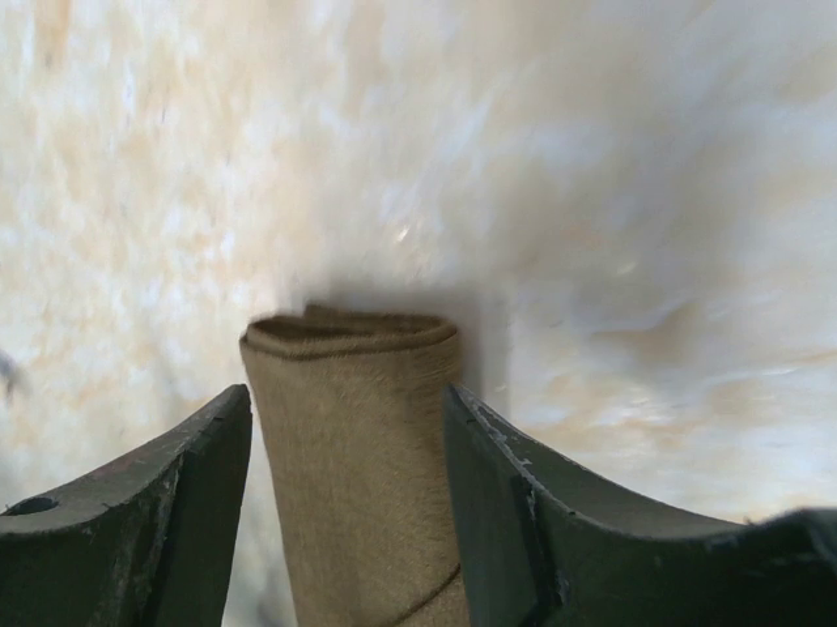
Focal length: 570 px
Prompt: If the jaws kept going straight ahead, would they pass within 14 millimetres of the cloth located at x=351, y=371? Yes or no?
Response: No.

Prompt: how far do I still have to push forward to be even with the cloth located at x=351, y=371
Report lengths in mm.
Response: Only counting the approach direction, the cloth located at x=351, y=371 is forward of the fingertip plane by 26 millimetres.

